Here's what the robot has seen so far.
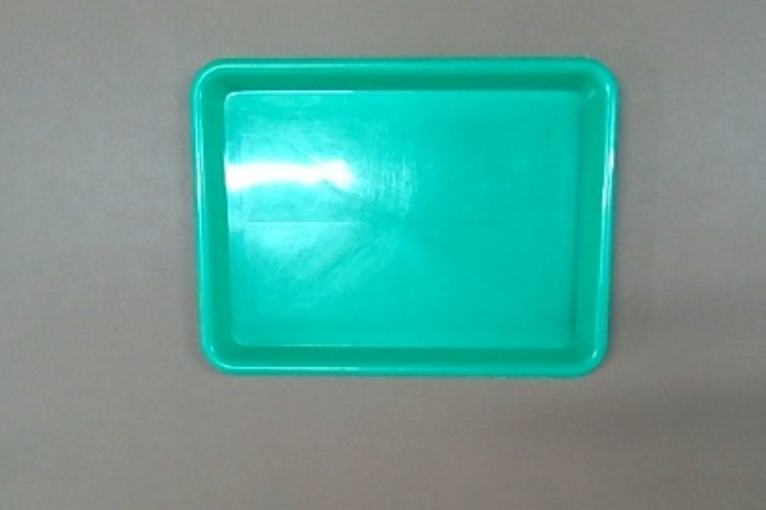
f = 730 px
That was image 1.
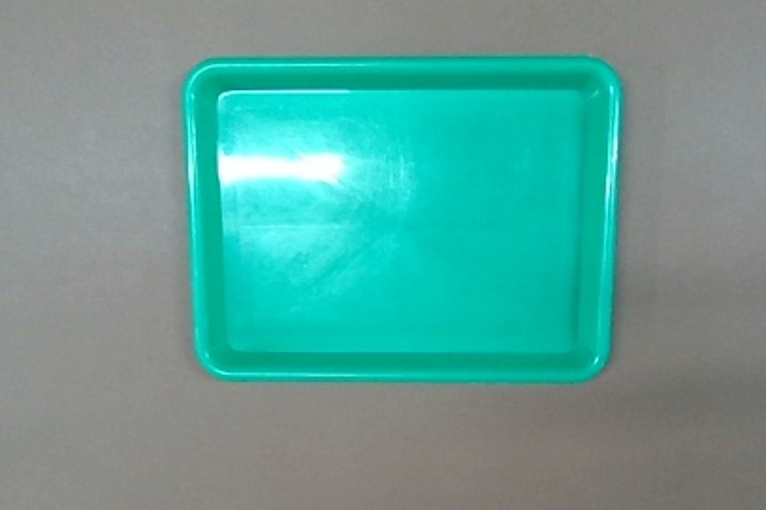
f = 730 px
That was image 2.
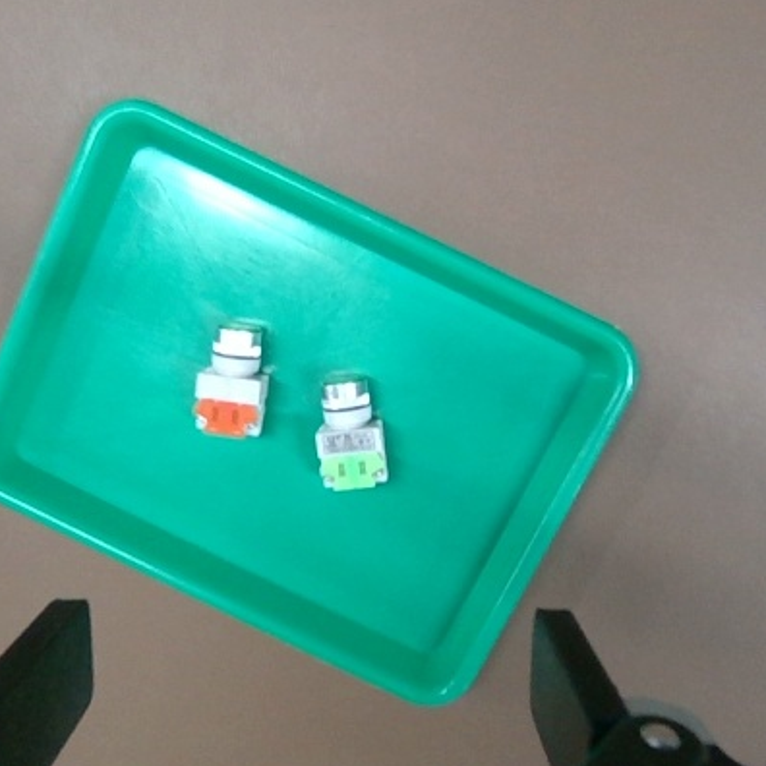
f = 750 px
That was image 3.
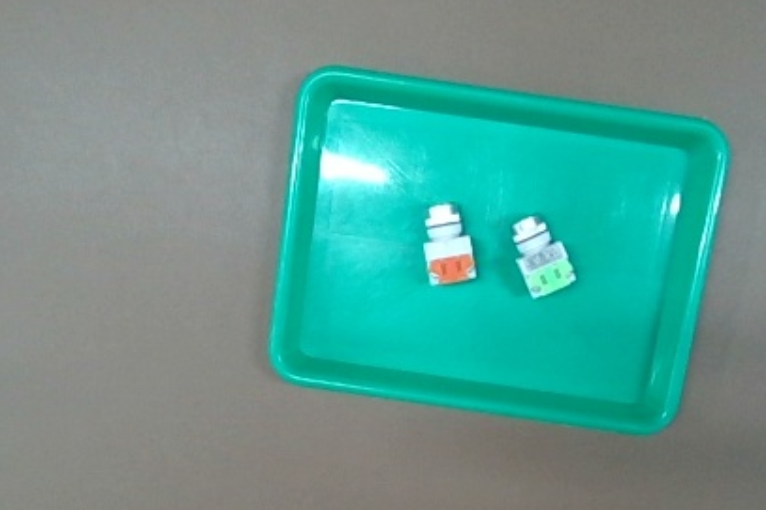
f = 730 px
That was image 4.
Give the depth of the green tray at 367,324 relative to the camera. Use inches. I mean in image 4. Approximately 24.2 inches
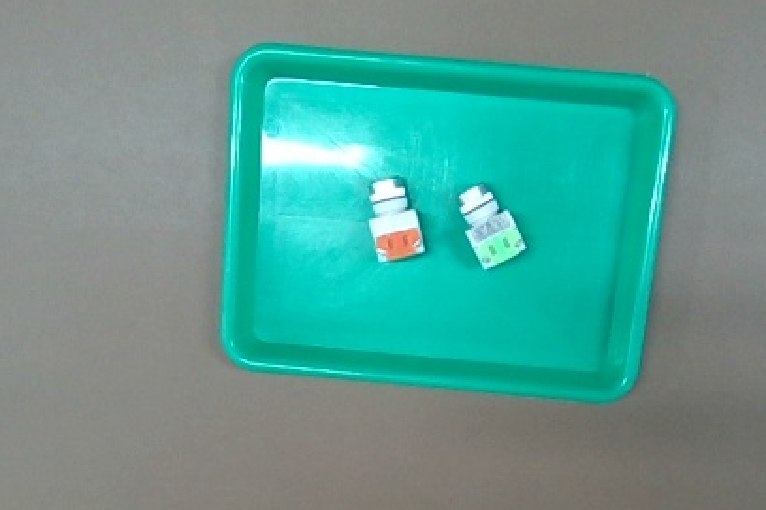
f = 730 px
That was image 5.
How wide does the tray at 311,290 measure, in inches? Approximately 13.3 inches
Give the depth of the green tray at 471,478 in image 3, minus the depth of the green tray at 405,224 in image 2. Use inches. -5.6 inches
